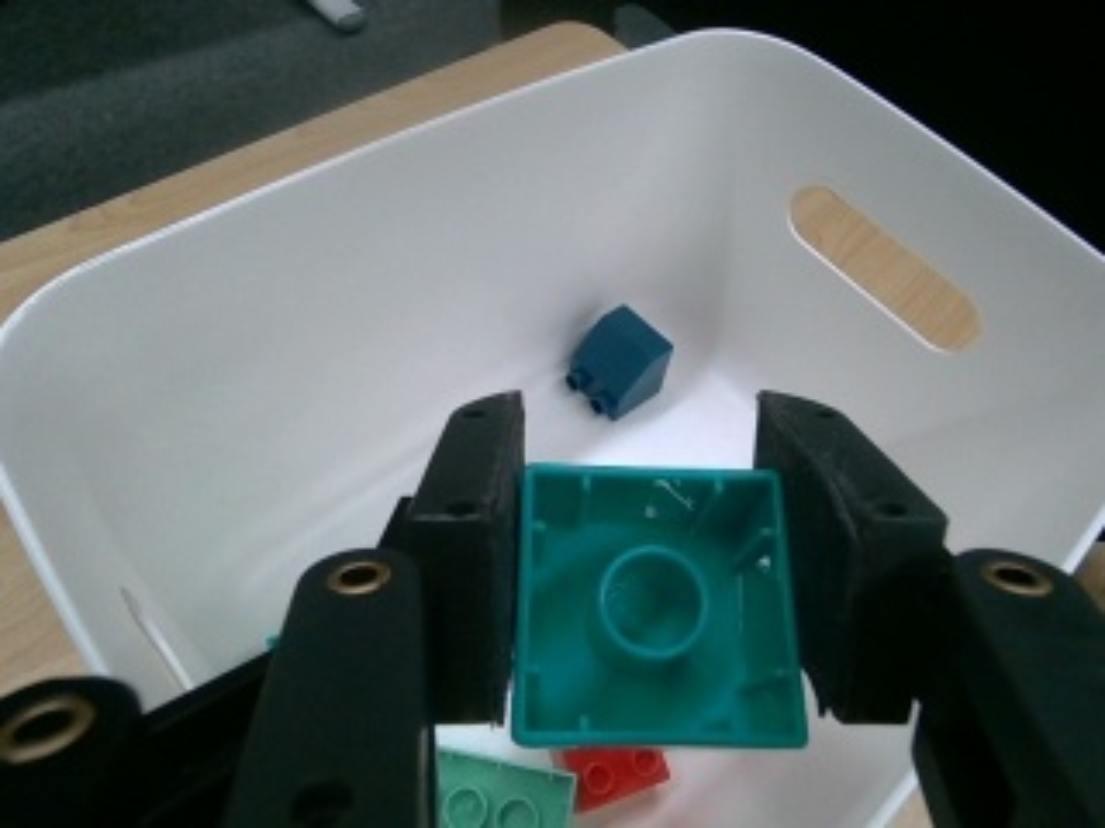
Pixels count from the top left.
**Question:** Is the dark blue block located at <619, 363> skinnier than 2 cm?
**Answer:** Nope.

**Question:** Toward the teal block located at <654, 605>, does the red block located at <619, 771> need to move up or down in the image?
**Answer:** Up.

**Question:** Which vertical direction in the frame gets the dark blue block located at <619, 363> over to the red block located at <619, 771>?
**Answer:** Down.

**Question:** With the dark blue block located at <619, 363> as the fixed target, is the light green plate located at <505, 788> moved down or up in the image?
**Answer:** Up.

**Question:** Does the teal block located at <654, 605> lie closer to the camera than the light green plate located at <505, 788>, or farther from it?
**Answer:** Closer.

